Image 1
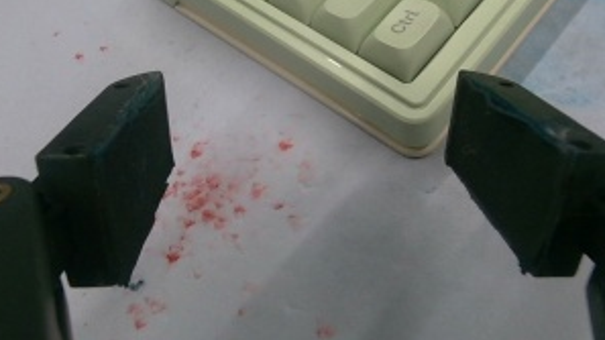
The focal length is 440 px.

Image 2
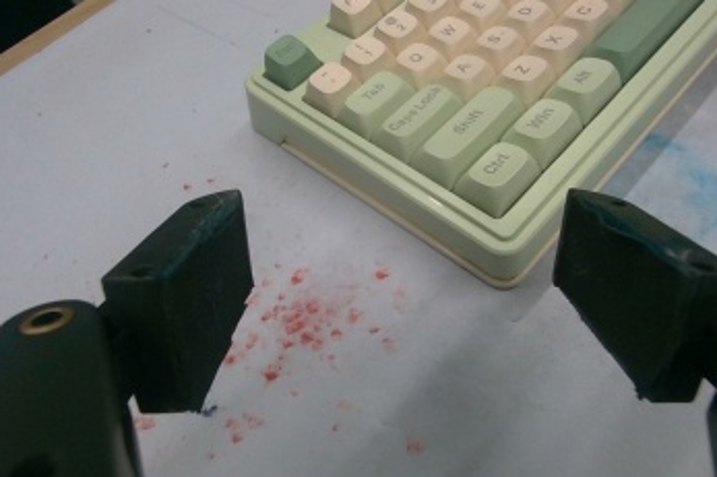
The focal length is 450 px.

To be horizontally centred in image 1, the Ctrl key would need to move left.
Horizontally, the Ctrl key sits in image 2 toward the right.
